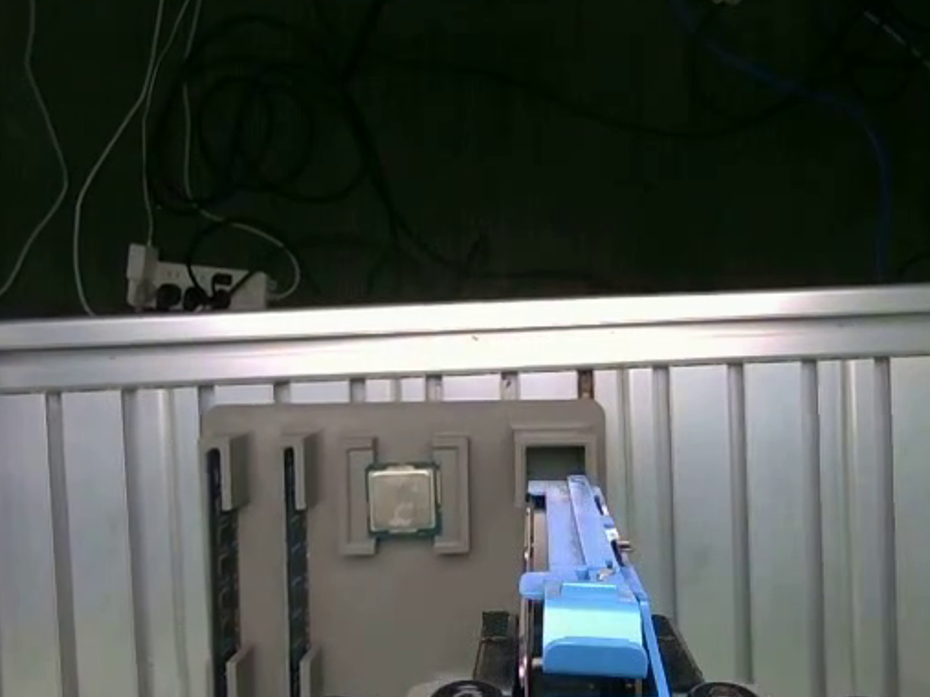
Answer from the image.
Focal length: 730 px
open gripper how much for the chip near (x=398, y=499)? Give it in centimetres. About 4 cm.
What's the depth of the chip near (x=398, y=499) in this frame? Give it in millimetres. About 363 mm.
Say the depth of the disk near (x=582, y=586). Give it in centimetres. About 15 cm.
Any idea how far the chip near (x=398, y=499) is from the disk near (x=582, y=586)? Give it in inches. About 9 in.
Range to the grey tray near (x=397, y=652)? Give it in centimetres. About 38 cm.
